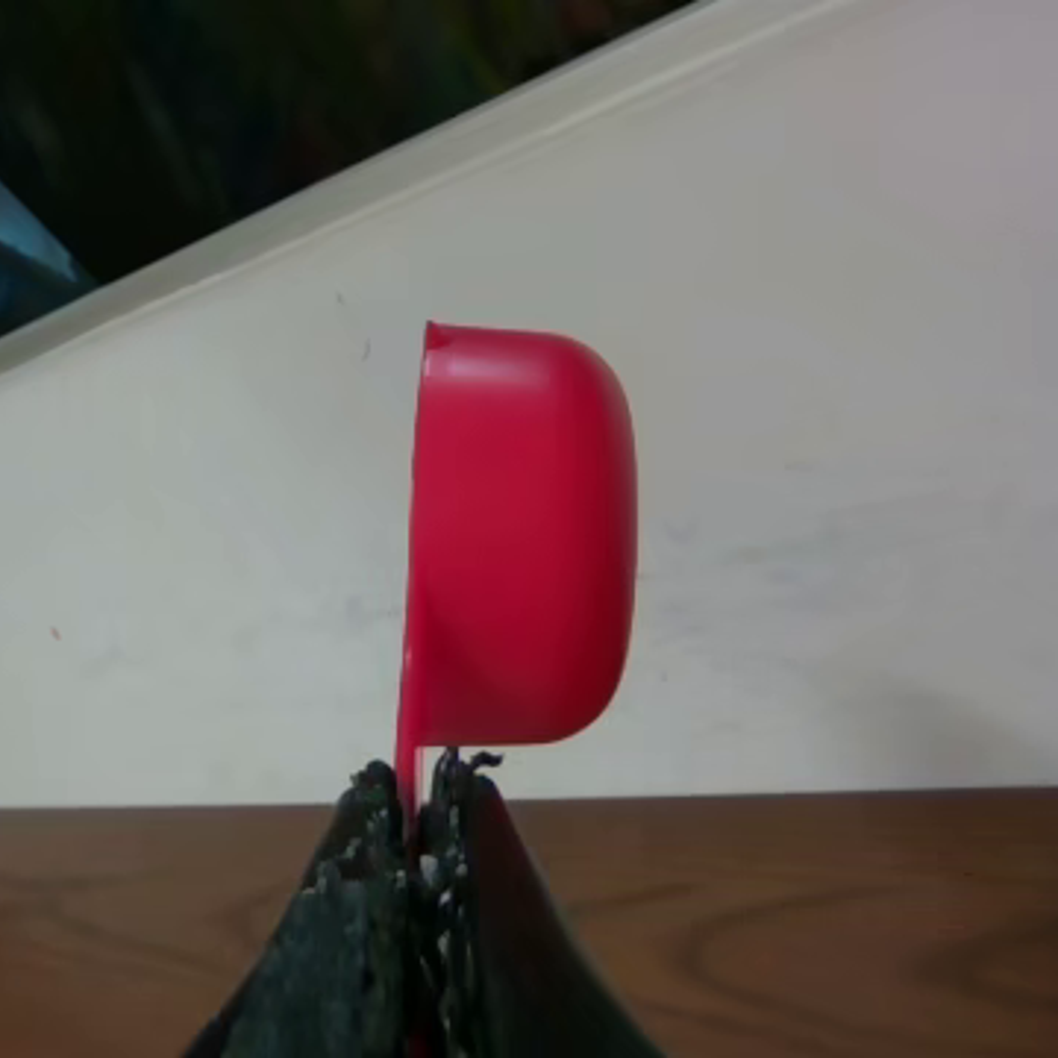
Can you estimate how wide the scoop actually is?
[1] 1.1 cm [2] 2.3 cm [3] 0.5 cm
2
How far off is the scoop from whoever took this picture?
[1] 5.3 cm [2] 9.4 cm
2
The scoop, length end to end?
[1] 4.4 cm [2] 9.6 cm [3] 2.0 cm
1
